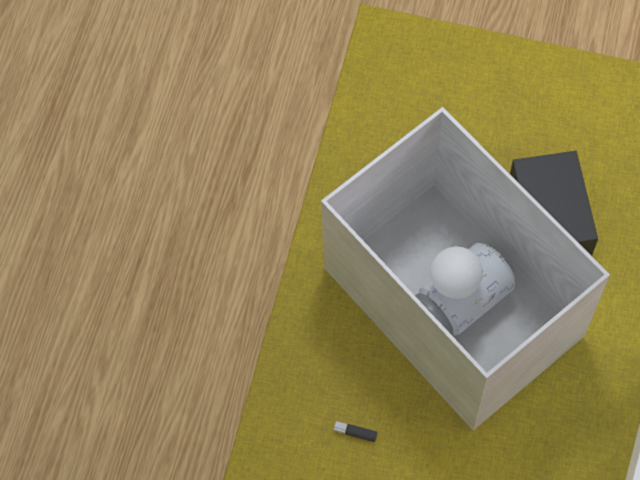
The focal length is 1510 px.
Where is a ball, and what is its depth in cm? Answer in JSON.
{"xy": [456, 272], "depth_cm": 189.5}
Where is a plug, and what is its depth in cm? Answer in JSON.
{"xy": [356, 431], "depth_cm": 195.5}
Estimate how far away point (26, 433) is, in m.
2.884
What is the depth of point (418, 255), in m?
2.060
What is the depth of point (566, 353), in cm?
200.3
